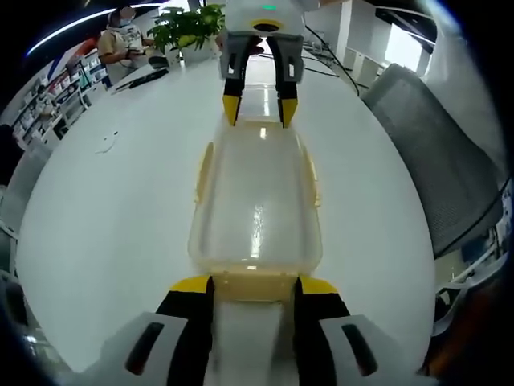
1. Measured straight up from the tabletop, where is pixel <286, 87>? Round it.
8 centimeters
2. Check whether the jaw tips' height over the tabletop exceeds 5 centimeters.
nope
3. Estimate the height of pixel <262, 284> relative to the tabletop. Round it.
3 centimeters
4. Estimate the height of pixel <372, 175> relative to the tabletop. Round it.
0 centimeters
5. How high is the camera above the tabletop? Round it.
15 centimeters
